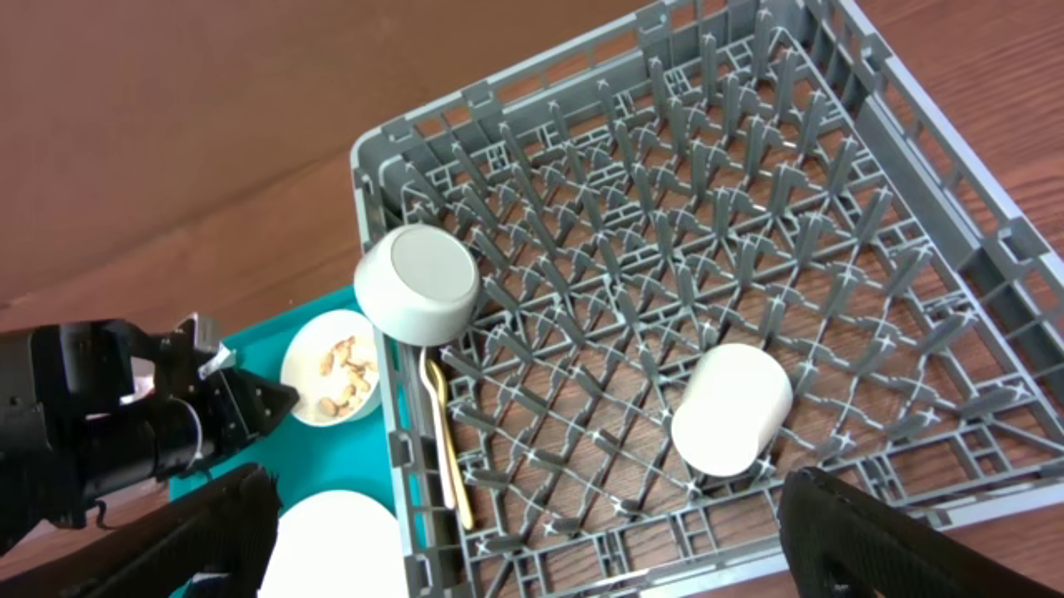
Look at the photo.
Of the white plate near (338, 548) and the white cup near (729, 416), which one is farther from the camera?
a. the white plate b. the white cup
a
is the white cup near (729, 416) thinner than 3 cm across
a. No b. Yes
a
